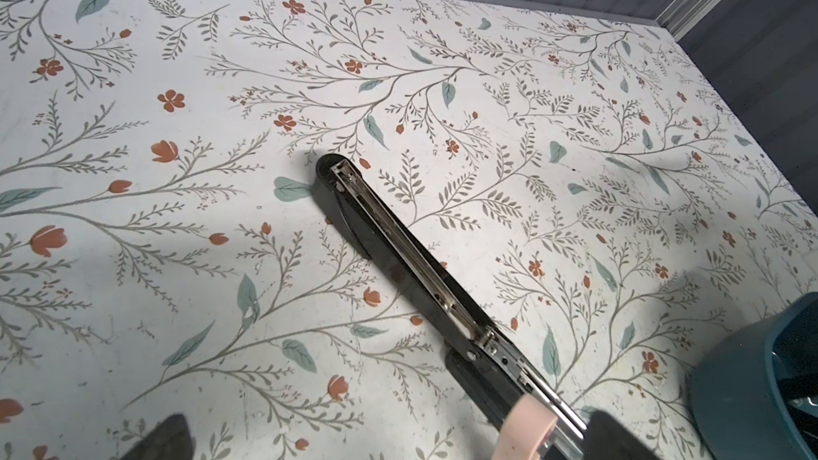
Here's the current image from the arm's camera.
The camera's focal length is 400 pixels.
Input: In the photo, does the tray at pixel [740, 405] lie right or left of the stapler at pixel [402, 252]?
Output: Right.
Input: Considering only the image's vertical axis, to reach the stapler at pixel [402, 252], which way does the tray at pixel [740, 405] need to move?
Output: Up.
